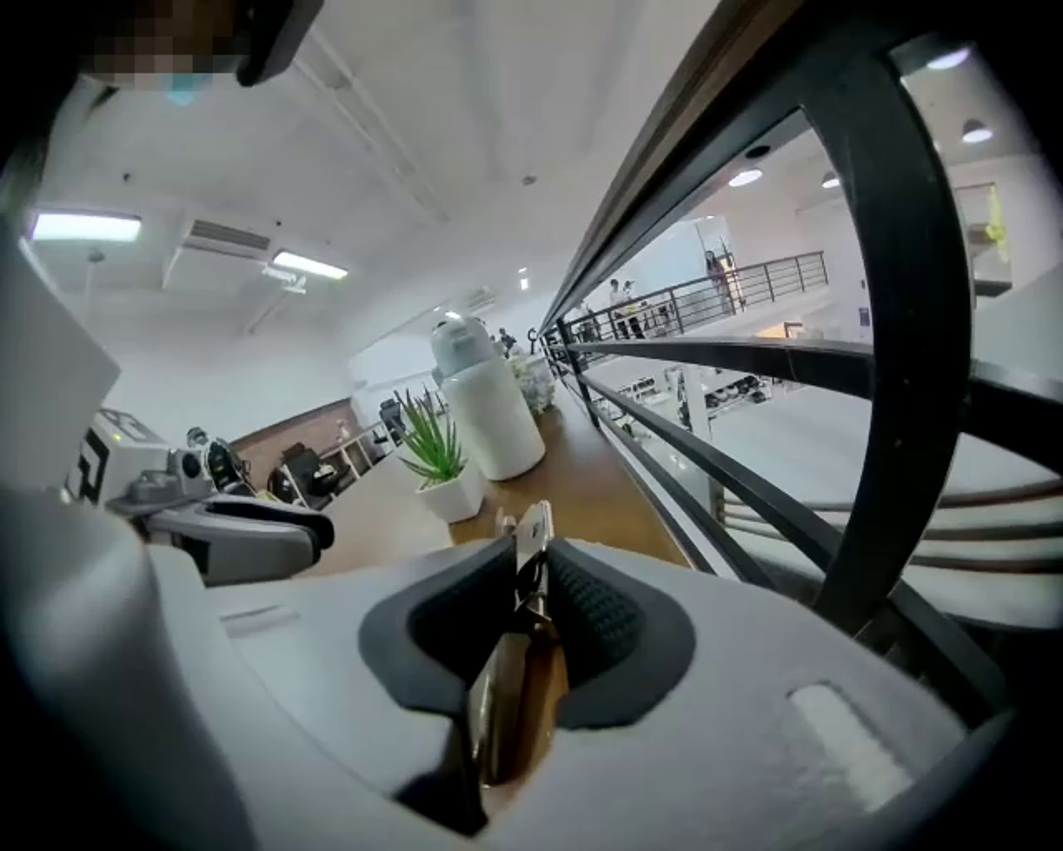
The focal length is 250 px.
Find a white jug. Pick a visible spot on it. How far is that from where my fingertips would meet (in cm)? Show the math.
Where the fingertips would meet: pixel (513, 539), depth ≈ 10.7 cm
White jug: pixel (487, 399), depth ≈ 24.2 cm
Forward = object depth - fingertip depth = 24.2 - 10.7 = 13.5 cm
Right of the fingertips ≈ -3.3 cm
Down from the fingertips ≈ -7.3 cm
Distance = √(forward² + right² + down²) = √(13.5² + (-3.3)² + (-7.3)²) = 15.7 cm
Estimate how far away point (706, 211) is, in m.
3.01
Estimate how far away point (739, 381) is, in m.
3.44
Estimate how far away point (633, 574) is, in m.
0.07
